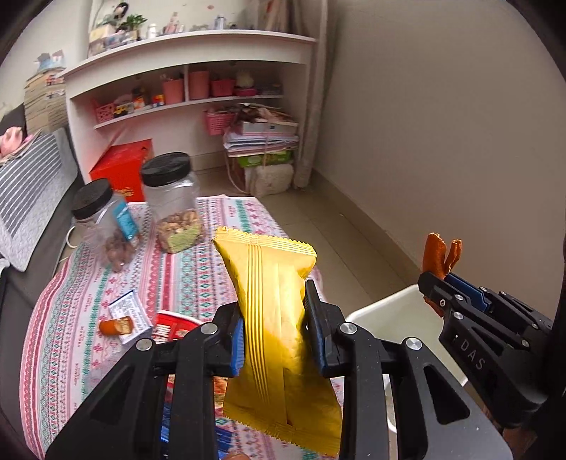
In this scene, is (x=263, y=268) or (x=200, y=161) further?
(x=200, y=161)

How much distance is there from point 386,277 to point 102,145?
138.2 cm

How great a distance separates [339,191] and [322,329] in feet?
3.033

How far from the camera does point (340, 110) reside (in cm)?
79.6

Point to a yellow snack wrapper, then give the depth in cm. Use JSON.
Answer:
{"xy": [272, 318], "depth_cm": 8.8}

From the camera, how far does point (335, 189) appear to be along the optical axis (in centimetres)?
96.3

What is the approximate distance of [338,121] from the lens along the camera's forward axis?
2.716 feet

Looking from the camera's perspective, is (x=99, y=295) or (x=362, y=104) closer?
(x=99, y=295)

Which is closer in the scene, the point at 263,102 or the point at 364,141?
the point at 364,141

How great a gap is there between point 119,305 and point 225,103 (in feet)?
3.646

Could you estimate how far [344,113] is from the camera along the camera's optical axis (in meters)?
0.785

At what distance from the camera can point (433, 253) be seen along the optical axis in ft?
0.467

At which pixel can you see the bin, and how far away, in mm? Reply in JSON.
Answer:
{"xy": [397, 315], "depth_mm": 396}

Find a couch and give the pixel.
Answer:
(27, 198)

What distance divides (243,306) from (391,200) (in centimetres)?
73.7

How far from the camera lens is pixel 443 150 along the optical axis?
0.448 meters

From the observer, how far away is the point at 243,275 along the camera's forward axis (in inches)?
3.93

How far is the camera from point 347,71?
673 millimetres

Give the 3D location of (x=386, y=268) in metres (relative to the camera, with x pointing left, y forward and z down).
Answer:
(-0.397, 0.725, 0.126)

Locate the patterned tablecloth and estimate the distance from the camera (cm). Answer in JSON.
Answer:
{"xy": [198, 269], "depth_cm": 36.0}

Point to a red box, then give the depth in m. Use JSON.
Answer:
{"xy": [123, 167], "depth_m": 0.693}

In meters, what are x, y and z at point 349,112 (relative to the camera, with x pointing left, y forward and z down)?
(-0.287, 0.752, -0.494)
